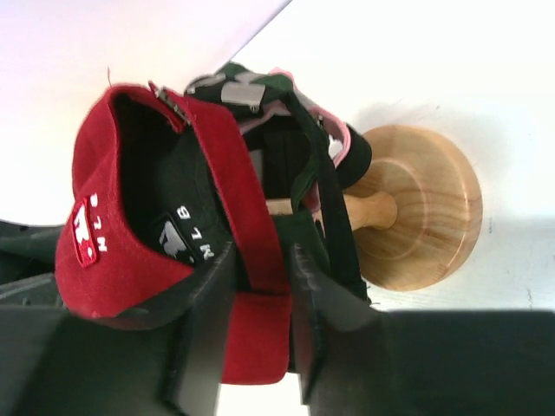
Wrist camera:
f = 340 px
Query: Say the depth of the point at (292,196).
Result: Roughly 17.2 cm from the viewpoint.
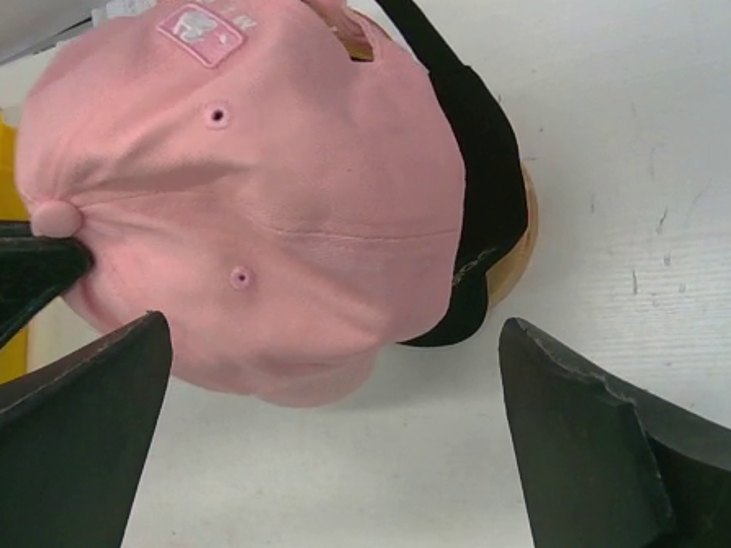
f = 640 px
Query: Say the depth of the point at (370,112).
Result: Roughly 21.5 cm from the viewpoint.
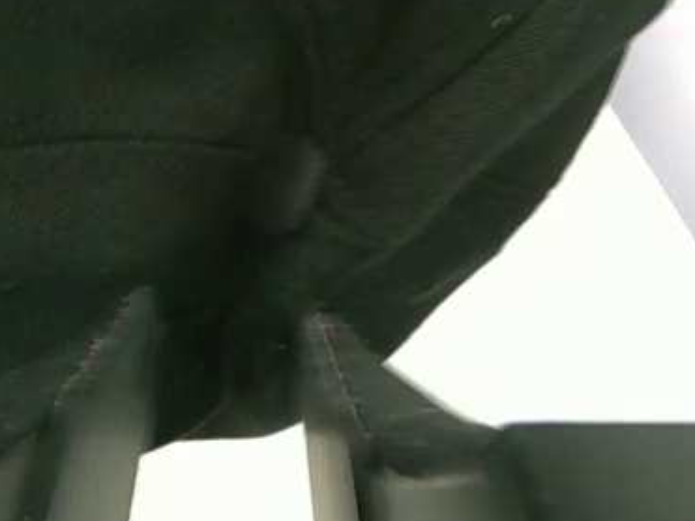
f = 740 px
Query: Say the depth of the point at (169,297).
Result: Roughly 14.1 cm from the viewpoint.
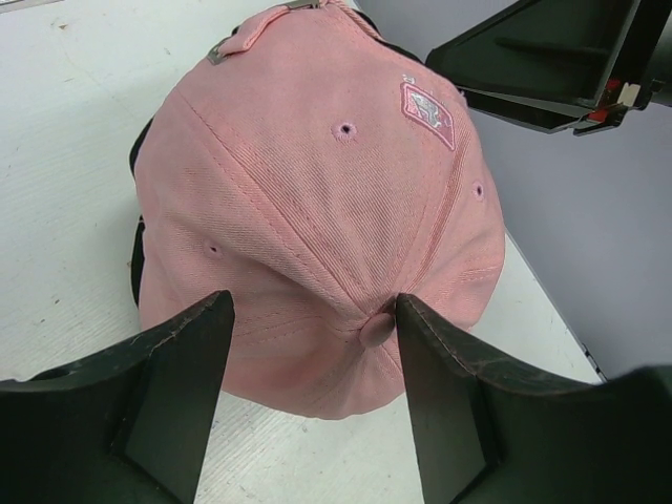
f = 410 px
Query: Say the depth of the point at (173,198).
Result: Roughly 14.2 cm from the viewpoint.
